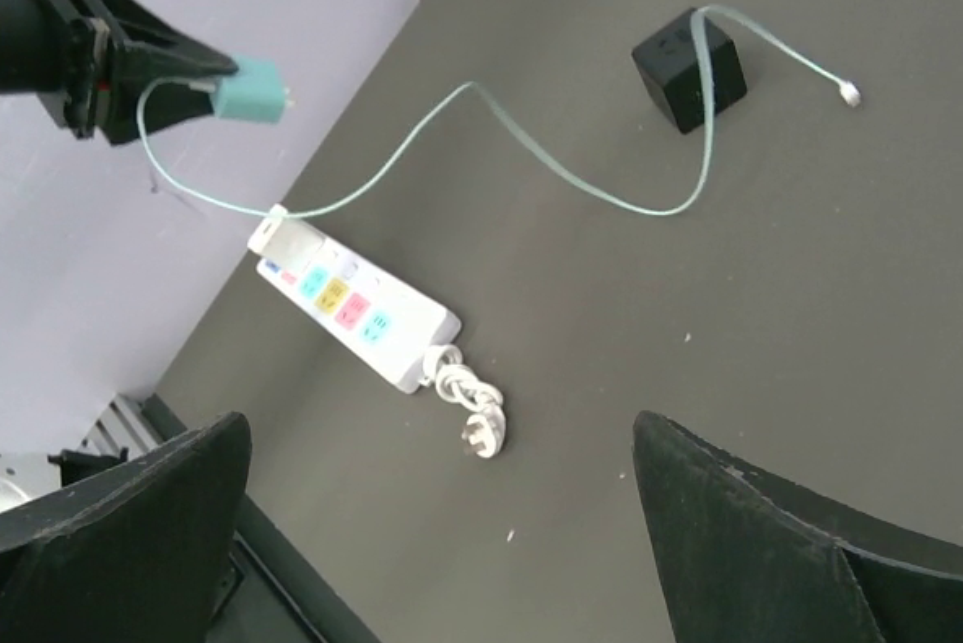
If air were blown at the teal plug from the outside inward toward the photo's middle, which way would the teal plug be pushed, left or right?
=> right
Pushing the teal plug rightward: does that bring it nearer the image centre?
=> yes
